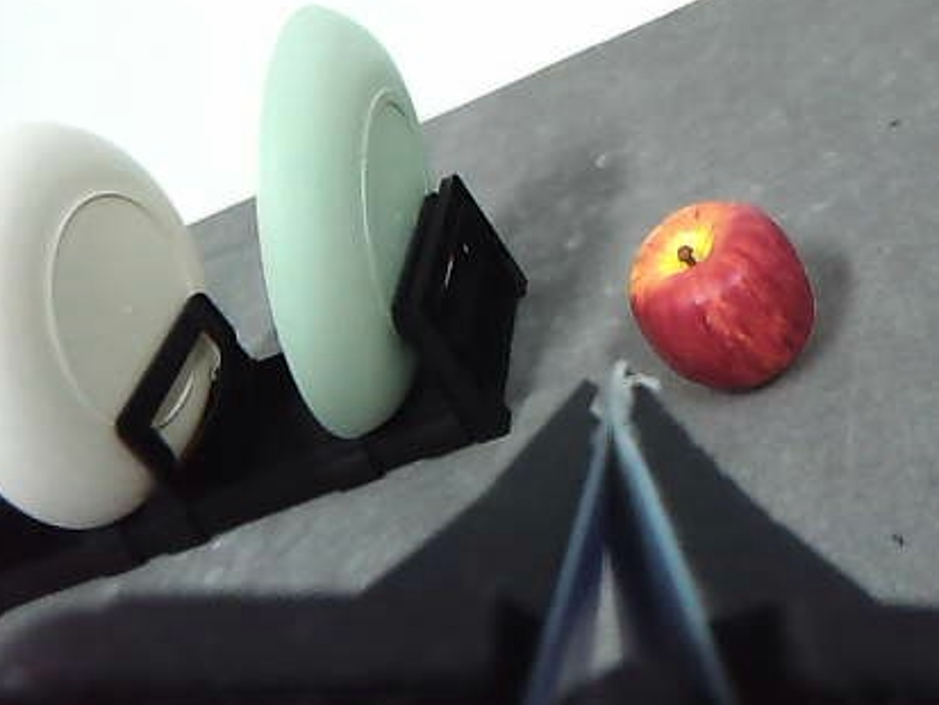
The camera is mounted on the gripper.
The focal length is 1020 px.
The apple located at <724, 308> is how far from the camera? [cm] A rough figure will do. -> approximately 38 cm
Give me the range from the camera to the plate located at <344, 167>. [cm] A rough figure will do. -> approximately 41 cm
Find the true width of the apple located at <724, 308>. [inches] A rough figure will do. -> approximately 3 in
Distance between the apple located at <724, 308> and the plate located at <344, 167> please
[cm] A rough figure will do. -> approximately 16 cm
